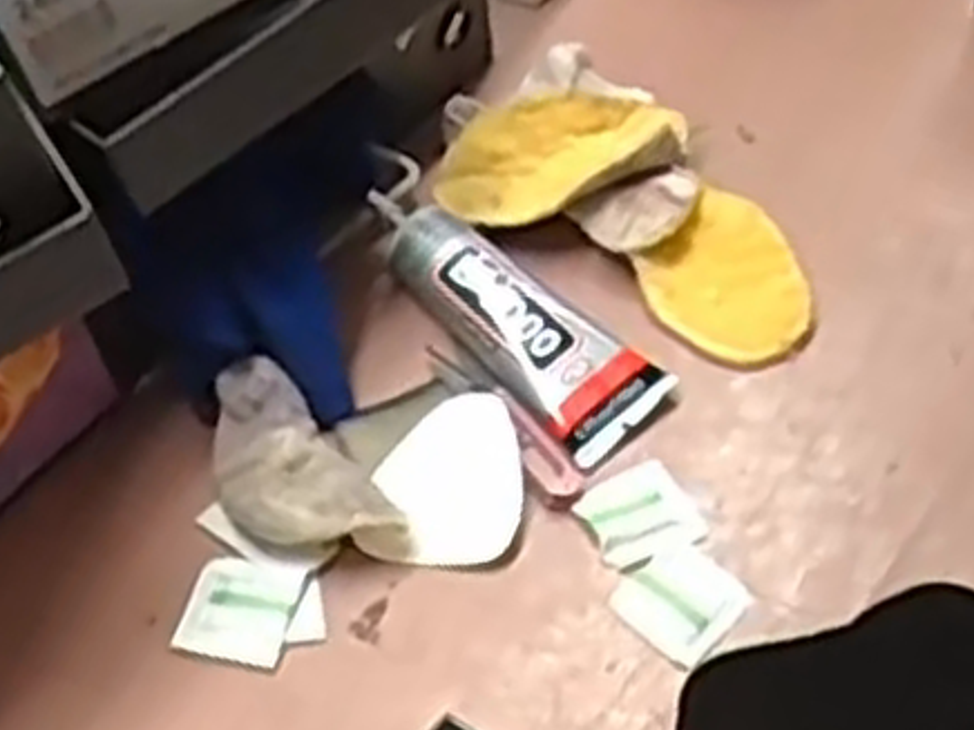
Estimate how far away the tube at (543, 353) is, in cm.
71.8
